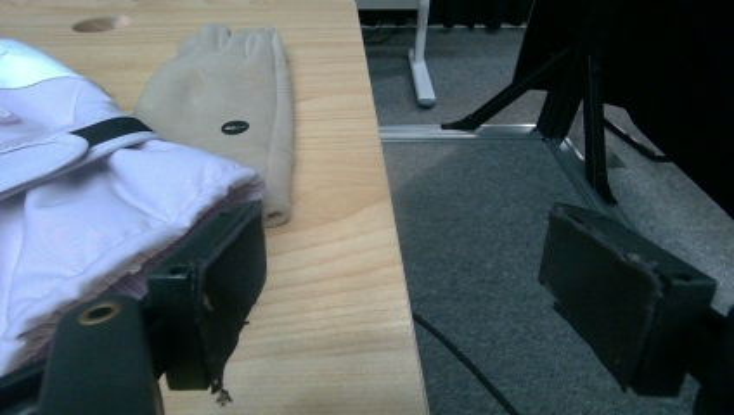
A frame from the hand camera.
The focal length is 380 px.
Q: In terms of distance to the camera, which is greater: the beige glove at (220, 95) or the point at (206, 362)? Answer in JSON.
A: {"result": "beige glove at (220, 95)"}
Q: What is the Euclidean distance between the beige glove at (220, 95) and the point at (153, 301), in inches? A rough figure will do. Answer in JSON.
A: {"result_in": 8}
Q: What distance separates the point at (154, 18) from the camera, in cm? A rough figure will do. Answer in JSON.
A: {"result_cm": 38}
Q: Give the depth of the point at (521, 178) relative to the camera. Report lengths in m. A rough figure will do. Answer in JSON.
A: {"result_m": 1.13}
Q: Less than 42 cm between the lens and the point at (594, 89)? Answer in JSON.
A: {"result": false}
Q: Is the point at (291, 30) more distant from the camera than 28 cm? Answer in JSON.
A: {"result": true}
